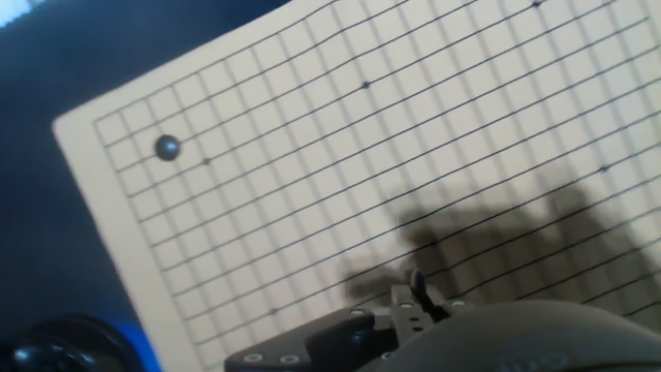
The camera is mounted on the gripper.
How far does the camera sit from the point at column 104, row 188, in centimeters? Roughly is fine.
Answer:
39 centimeters.
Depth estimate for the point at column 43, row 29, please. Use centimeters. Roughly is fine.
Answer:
38 centimeters.
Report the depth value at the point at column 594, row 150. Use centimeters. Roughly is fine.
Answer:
36 centimeters.
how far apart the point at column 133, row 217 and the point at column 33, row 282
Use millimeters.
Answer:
105 millimeters.
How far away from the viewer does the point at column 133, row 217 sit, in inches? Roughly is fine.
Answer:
15 inches.
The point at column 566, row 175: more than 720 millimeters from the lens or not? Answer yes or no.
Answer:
No.
